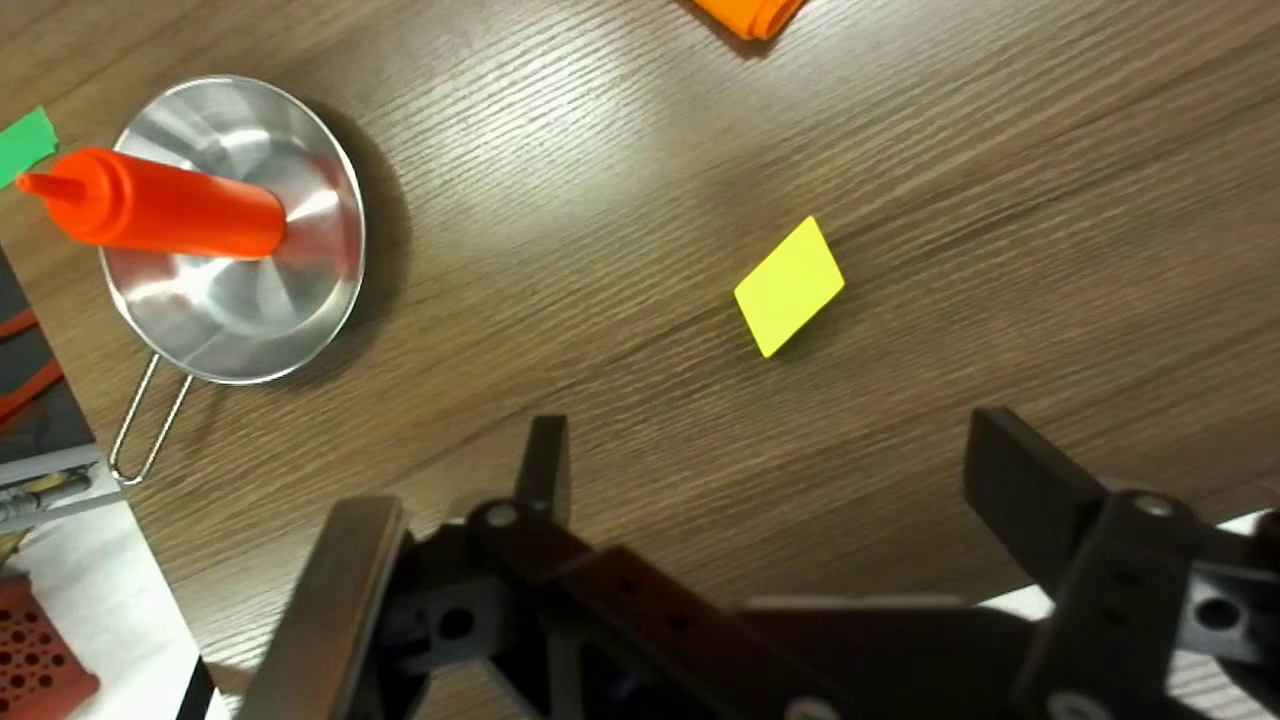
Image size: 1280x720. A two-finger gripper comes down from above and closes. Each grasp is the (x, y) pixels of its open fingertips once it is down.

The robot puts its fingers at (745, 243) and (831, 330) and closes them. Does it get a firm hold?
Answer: Yes

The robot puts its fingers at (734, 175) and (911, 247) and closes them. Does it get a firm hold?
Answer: No

